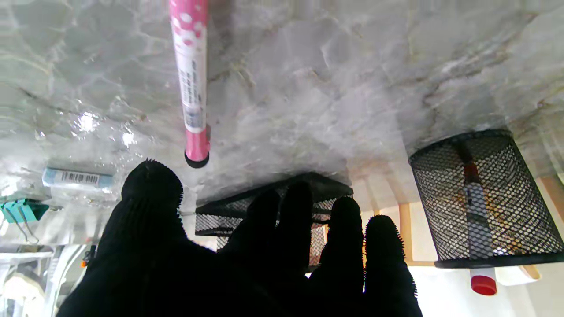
Q: At what distance from the camera does the pink marker near x=191, y=79 appear?
A: 99 mm
Q: What distance separates pixel x=94, y=226 from the camera?
A: 448 mm
Q: Tell me if pixel x=408, y=167 is nearer to the camera than 100 mm. True or false?
A: False
Q: What's the camera-distance offset of pixel x=18, y=158 beyond pixel x=286, y=74?
A: 61 mm
Q: In this picture, how far from the camera is pixel x=293, y=155?
A: 208 mm
Q: Camera distance of pixel x=502, y=18?
A: 96 mm
Q: Estimate the camera's range to pixel x=107, y=127.
A: 149 mm
Q: What's the 3D distance pixel x=18, y=158 to the pink marker near x=191, y=79?
A: 181 mm
